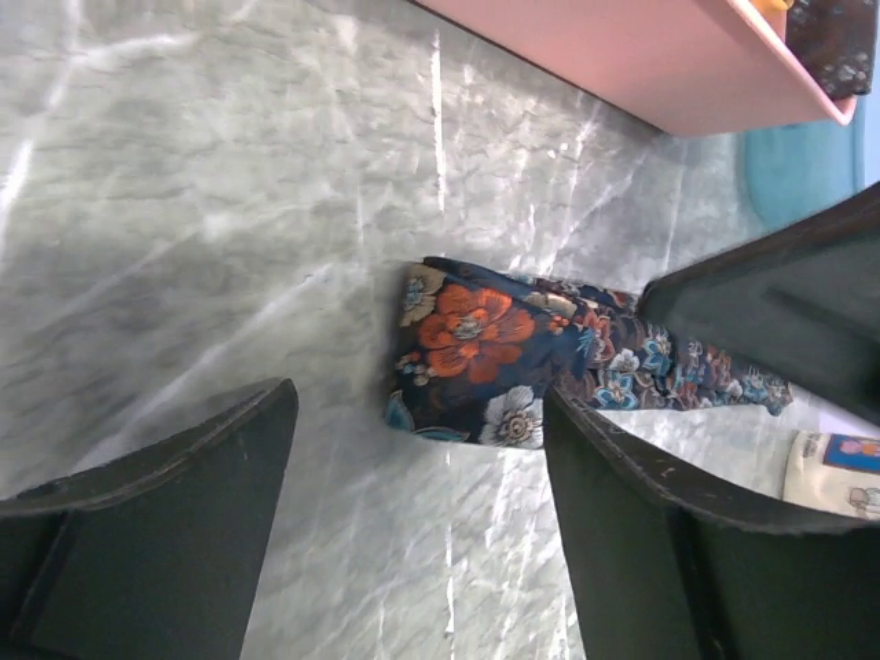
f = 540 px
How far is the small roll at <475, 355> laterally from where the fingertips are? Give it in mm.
17 mm to the right
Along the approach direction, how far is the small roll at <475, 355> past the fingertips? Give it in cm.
1.5 cm
